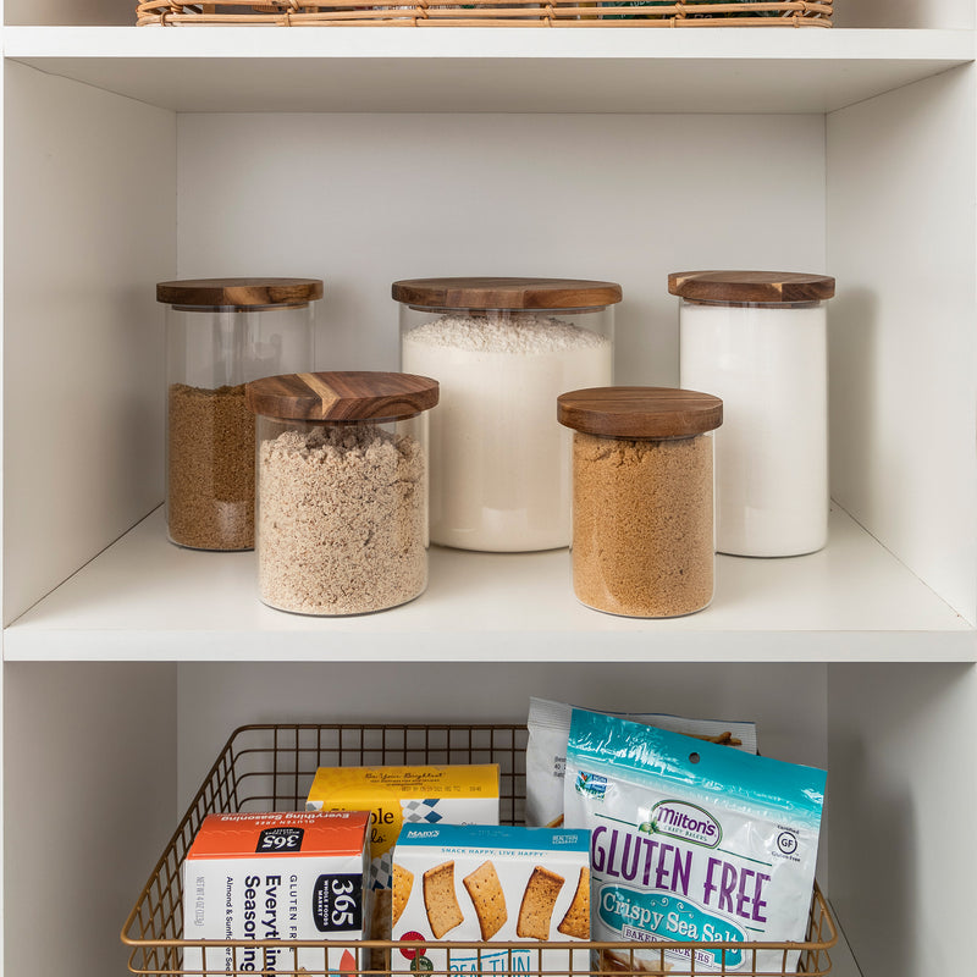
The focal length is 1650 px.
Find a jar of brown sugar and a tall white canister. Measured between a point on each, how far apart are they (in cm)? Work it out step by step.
Jar of brown sugar: pixel (215, 393), depth ~ 116.5 cm
Tall white canister: pixel (763, 401), depth ~ 114.1 cm
Difference in the image plane ~ 38.4 cm
Depth difference = 116.5 - 114.1 = 2.4 cm
Total distance = sqrt(difference in the image plane**2 + depth difference**2) = sqrt(38.4**2 + 2.4**2) = 38.5 cm
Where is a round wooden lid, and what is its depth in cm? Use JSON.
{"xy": [506, 293], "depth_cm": 111.5}
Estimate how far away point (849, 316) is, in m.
1.236
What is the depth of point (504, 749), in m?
1.335
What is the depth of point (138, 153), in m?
1.199
